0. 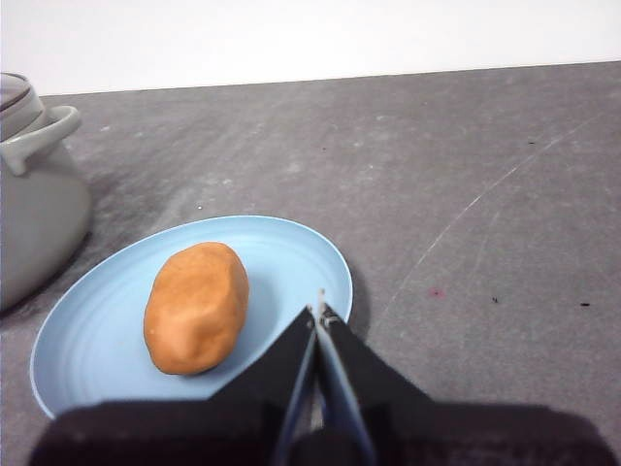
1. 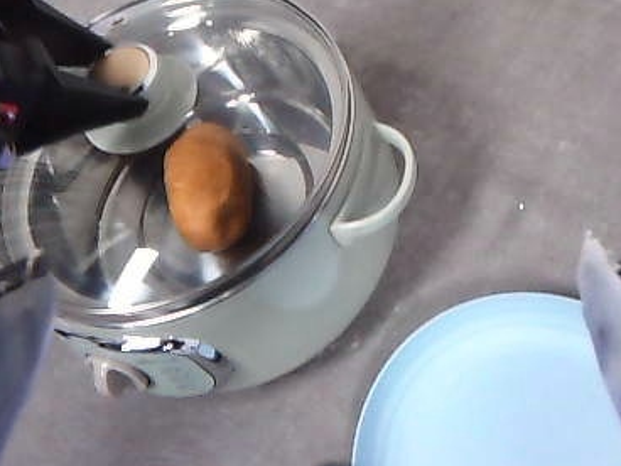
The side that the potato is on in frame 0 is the left.
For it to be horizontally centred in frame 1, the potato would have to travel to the right.
